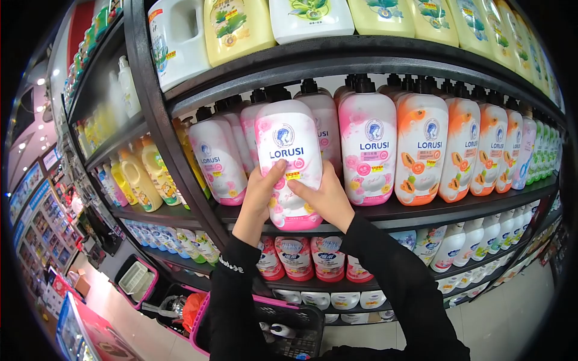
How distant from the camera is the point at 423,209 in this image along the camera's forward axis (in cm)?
31.8

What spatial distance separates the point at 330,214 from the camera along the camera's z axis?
0.276 m

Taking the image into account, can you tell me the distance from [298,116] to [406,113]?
0.585 feet

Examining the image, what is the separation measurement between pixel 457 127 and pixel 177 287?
1498mm

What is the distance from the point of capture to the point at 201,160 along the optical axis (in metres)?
0.380

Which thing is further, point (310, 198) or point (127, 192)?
point (127, 192)

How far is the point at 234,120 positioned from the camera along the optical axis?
0.398 m

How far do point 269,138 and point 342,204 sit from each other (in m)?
0.153

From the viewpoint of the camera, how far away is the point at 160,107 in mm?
262

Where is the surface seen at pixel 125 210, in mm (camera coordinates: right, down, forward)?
(-804, 133, 621)

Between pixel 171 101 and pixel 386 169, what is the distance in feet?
1.363

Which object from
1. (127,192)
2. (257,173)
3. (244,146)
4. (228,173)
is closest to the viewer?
(257,173)

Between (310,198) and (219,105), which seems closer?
(310,198)

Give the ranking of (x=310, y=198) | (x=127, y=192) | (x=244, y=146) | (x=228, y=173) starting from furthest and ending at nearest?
(x=127, y=192) → (x=244, y=146) → (x=228, y=173) → (x=310, y=198)

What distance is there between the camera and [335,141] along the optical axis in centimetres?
38.1

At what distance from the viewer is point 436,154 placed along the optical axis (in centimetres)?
24.9

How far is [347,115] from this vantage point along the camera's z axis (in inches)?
10.78

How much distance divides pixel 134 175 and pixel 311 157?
21.64 inches

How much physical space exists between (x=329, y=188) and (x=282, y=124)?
0.122 meters

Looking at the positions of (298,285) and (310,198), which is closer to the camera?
(310,198)

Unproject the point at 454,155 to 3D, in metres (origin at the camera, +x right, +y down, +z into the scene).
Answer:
(0.305, -0.052, 0.242)

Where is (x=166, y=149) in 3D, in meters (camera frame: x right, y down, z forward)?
(-0.257, -0.071, 0.314)

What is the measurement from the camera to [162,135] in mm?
295
